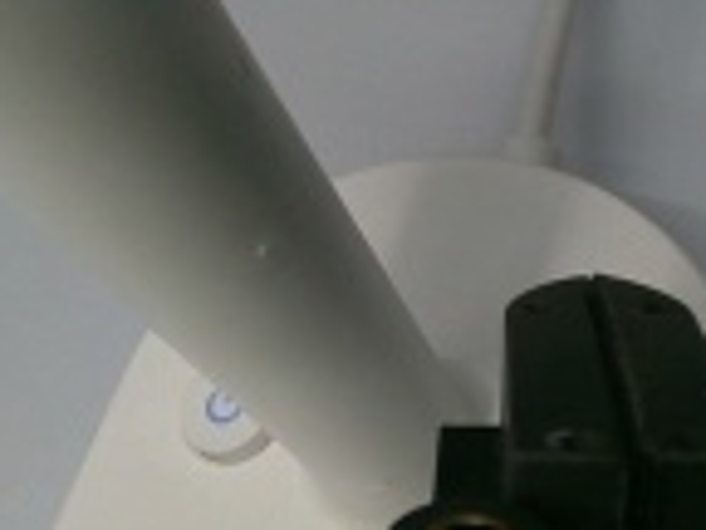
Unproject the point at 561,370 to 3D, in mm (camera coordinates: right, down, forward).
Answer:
(17, 9, 86)

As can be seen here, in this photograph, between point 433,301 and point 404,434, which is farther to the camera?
point 433,301

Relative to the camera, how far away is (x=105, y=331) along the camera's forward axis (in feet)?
0.731

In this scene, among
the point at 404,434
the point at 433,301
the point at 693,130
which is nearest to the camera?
the point at 404,434

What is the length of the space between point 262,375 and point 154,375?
96 mm

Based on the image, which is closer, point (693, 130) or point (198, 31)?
point (198, 31)

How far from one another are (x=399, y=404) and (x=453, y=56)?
0.464 ft

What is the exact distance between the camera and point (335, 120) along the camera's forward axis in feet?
0.752

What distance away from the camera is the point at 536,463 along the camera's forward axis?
73mm

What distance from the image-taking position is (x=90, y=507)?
0.556 ft

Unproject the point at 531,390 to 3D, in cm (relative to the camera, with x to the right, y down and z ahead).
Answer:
(1.4, 1.0, 8.3)

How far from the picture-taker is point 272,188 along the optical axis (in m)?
0.071

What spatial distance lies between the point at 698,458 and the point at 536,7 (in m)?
0.171

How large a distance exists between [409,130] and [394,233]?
0.177 feet

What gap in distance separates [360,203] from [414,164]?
0.011m

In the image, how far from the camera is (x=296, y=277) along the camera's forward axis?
0.253 feet

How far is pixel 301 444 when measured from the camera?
98 millimetres

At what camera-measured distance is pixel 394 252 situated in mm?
171

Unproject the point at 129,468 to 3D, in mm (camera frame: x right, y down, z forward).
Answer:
(-34, 32, 170)

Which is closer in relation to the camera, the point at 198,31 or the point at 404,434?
the point at 198,31

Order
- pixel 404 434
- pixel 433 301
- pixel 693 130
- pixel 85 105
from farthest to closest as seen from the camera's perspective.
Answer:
pixel 693 130
pixel 433 301
pixel 404 434
pixel 85 105

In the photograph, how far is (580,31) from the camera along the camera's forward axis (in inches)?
8.63
